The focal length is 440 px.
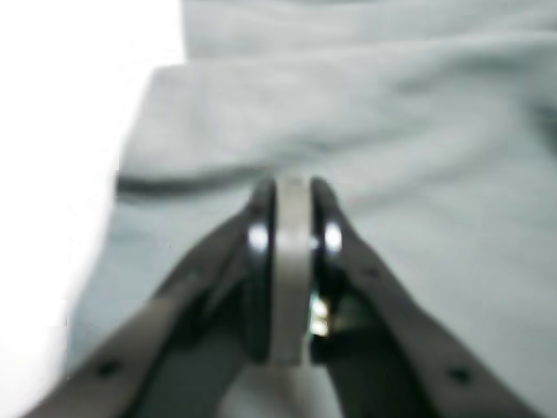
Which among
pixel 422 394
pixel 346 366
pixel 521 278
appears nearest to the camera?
pixel 422 394

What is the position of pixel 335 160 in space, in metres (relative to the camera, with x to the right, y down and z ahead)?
(0.019, -0.016, 0.150)

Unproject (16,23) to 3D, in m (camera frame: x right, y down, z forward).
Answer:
(-0.091, -0.064, 0.157)

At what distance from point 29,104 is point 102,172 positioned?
35 mm

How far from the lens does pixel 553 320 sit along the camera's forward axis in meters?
0.143

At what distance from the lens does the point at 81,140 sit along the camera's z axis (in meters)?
0.154

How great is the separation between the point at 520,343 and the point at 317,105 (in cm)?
10.4

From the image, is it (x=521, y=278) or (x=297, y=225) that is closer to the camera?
(x=297, y=225)

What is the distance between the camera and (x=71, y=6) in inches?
6.14

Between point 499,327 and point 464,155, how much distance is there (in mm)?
59

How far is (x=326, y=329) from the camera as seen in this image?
9.8 cm

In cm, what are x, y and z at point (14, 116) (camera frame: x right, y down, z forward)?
(-9.2, -3.2, 15.6)

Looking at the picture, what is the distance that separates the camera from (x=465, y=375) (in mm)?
62

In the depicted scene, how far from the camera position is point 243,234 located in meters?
0.098

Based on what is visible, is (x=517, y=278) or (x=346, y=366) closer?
(x=346, y=366)

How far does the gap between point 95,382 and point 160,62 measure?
0.395ft

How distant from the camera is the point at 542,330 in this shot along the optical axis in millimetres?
143

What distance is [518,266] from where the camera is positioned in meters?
0.145

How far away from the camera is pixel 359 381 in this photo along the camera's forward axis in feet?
0.271

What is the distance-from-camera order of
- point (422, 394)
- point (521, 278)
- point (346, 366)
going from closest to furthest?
point (422, 394), point (346, 366), point (521, 278)

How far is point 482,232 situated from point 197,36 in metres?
0.118

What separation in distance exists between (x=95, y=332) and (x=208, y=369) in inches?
3.30
